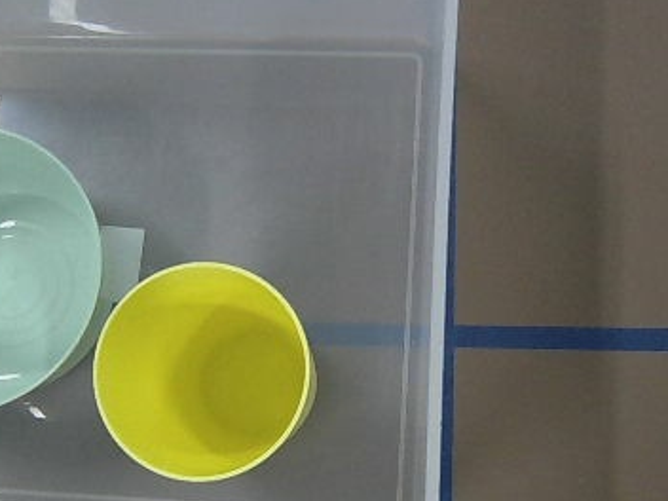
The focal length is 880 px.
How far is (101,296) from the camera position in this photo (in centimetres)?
36.6

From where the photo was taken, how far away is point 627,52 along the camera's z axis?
393mm

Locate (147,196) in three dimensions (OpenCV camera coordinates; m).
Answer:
(-0.084, -0.024, 0.405)

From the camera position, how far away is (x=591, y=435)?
36.0 centimetres

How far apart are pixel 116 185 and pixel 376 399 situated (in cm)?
15.3

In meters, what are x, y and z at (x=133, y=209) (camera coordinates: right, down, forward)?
(-0.090, -0.018, 0.404)

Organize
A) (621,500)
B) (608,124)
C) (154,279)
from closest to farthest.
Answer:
(154,279), (621,500), (608,124)

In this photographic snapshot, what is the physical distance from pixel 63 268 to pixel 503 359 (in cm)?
19.9

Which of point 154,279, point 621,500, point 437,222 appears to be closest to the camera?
point 437,222

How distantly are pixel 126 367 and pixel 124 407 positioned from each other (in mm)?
16

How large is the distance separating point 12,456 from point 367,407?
0.516ft

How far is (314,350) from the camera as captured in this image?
0.381 metres

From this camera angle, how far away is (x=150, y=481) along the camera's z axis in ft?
1.237

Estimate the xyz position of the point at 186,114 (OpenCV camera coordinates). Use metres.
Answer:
(-0.066, -0.061, 0.410)

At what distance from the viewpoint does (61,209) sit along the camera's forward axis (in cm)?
40.5

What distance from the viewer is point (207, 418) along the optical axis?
14.52 inches

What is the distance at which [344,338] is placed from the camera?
0.381m

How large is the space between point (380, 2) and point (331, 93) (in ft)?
0.150

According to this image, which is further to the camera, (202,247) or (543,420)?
(202,247)

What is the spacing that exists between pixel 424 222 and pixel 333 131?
5.9 centimetres

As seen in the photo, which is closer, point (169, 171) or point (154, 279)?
point (154, 279)

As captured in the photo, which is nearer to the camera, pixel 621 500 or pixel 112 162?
pixel 621 500

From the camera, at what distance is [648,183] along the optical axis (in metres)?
0.379
